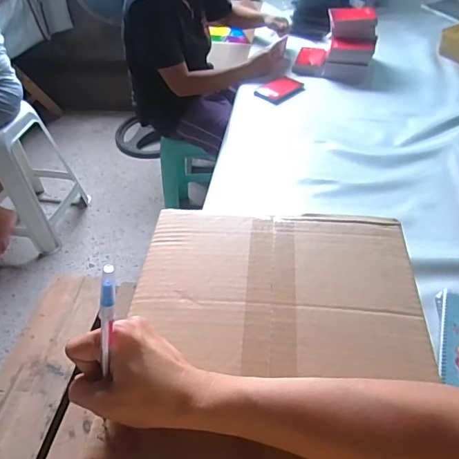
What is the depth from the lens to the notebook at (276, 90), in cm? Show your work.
Opposite edges: (254, 94), (303, 84)
Actual size across the line of sight ~ 15.8 cm
Size in pixels = sqrt((303 - 254)**2 + (94 - 84)**2) = 50 px
Focal length ~ 420 px
Depth = focal length * actual size / size in pixels = 420 * 15.8 / 50 = 132.7 cm
